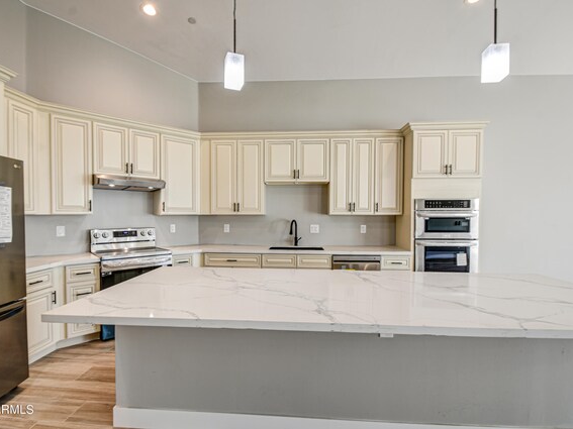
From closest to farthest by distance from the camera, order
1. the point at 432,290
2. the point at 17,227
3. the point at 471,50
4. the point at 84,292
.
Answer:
the point at 432,290 → the point at 17,227 → the point at 84,292 → the point at 471,50

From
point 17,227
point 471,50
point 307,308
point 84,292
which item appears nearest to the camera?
point 307,308

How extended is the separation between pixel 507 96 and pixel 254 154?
3.37 m

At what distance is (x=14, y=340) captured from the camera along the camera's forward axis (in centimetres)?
208

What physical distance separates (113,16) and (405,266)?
4135mm

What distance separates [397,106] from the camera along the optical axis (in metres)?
3.91

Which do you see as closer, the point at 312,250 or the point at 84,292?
the point at 84,292

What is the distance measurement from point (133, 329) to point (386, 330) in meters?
1.38

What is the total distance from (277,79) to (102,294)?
11.3 feet

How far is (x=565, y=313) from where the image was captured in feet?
4.20

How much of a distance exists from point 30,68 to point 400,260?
439 centimetres

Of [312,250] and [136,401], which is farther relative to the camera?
[312,250]

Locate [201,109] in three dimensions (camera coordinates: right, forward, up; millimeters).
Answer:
(-1207, 4115, 1491)

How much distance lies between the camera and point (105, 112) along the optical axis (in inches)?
132

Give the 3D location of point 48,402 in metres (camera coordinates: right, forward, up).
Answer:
(-1.66, 2.01, -1.31)

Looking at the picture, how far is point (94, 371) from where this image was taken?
2.38m

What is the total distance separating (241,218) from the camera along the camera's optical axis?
411 cm

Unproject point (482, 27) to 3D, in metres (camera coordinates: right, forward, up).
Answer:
(2.04, 3.03, 1.94)

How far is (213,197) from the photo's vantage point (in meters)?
3.82

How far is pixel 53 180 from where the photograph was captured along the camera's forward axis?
2.84 m

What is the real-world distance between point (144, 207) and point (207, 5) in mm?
2352

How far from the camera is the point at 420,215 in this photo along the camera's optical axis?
10.9ft

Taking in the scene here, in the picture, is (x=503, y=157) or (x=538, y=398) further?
(x=503, y=157)
